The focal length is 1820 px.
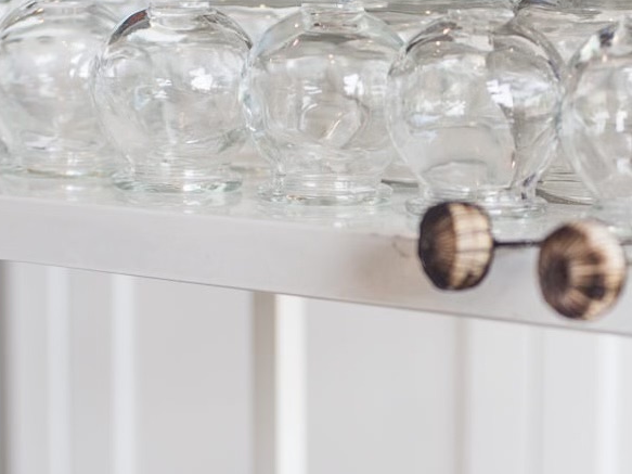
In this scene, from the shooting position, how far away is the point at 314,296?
729mm

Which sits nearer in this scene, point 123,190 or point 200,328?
point 123,190

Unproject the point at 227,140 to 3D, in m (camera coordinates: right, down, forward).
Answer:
(-0.04, -0.05, 0.87)

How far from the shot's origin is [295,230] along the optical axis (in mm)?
736

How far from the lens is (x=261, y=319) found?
137 cm

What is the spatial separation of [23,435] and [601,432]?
64 cm

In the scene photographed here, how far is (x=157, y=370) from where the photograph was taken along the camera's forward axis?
1.92 metres

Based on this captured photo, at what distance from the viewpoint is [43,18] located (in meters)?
0.92

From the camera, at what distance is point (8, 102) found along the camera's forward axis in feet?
3.03

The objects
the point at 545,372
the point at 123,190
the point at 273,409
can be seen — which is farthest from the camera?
the point at 545,372

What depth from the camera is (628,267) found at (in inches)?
24.9

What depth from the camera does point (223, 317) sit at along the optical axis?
6.17ft

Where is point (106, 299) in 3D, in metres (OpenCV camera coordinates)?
(-0.22, 0.07, 1.91)

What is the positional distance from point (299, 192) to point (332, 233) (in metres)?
0.10

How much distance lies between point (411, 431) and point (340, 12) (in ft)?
3.23

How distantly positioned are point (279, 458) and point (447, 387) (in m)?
0.40

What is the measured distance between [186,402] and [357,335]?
22 cm

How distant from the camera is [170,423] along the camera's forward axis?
1.92 meters

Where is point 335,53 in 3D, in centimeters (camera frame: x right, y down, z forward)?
(1, -8, 81)

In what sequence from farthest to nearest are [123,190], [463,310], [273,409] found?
[273,409], [123,190], [463,310]

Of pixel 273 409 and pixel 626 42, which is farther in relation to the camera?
pixel 273 409

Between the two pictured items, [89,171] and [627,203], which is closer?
[627,203]

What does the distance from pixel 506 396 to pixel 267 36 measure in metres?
0.93
